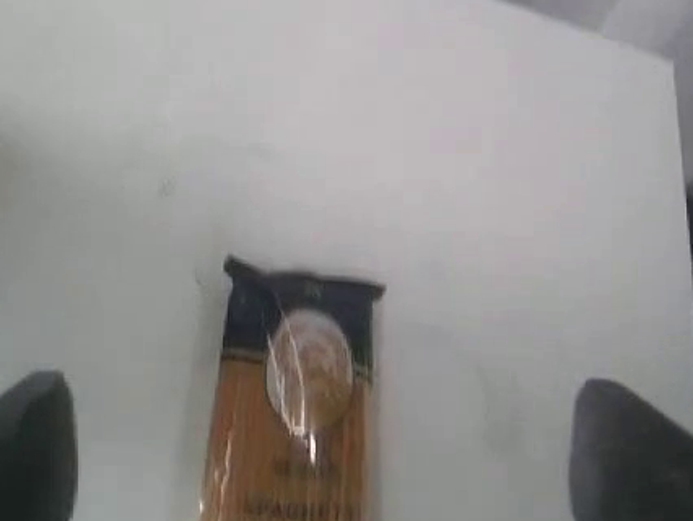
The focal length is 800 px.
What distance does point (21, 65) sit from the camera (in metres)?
0.526

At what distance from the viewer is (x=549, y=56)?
0.691 metres

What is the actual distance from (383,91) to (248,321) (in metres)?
0.244

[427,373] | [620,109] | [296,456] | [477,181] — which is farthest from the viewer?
[620,109]

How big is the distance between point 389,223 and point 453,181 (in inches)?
2.71

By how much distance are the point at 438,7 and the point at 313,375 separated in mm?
386

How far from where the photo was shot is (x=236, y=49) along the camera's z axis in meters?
0.591

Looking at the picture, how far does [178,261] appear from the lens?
0.484 meters

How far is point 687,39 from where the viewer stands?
0.793 m

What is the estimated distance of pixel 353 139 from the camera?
1.896 feet

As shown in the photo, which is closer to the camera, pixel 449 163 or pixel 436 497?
pixel 436 497

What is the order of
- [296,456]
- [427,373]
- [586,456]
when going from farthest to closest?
[427,373], [296,456], [586,456]

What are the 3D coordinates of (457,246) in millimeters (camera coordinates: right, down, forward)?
(76, -10, 553)

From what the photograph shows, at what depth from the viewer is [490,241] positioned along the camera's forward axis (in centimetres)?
56.3

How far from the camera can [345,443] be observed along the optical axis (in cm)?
42.8

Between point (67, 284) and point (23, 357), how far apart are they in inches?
1.93

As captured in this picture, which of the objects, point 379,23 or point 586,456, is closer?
point 586,456

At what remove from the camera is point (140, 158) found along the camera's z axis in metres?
0.515

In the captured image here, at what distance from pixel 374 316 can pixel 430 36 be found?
27.6 centimetres

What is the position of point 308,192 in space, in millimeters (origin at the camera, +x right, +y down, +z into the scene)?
(-26, -46, 541)

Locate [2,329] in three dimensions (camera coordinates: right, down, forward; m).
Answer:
(-0.185, 0.037, 0.432)

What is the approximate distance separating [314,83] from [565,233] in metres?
0.215

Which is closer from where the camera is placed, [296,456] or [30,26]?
[296,456]
